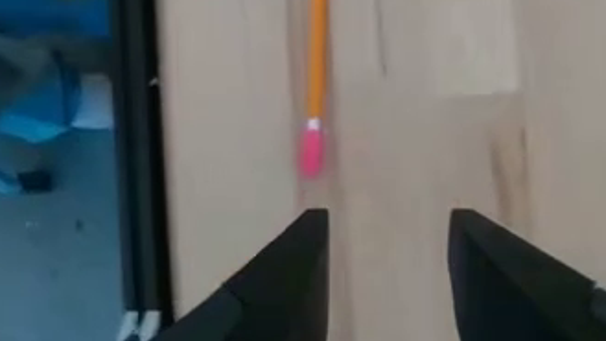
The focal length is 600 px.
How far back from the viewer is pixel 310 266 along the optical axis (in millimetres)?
80

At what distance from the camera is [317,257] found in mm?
84

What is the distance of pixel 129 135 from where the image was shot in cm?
33.4

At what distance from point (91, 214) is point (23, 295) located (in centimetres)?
21.9

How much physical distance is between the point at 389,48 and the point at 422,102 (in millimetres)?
33

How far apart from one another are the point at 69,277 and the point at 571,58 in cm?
112.6

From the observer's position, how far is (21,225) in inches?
48.47

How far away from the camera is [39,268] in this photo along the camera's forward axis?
48.24 inches

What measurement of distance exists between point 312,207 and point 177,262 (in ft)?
0.26

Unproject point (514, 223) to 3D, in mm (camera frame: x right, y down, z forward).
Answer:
(107, 27, 298)

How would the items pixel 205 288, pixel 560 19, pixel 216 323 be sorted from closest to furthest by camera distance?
1. pixel 216 323
2. pixel 560 19
3. pixel 205 288

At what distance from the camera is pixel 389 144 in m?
0.31

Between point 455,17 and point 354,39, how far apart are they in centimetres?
5.4

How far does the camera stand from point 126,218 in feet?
1.10

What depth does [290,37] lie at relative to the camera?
1.047 feet

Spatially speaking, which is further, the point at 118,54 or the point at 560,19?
the point at 118,54

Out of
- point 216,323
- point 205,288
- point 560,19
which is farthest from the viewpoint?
point 205,288

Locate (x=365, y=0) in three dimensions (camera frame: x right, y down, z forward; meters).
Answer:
(0.033, -0.090, 0.310)

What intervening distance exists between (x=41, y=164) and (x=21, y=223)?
0.12 m

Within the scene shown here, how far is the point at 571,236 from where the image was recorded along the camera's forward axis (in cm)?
29.2

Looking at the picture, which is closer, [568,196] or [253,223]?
[568,196]

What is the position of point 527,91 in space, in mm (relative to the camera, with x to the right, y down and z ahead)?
(114, -40, 295)

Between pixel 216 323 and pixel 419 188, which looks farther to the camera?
pixel 419 188
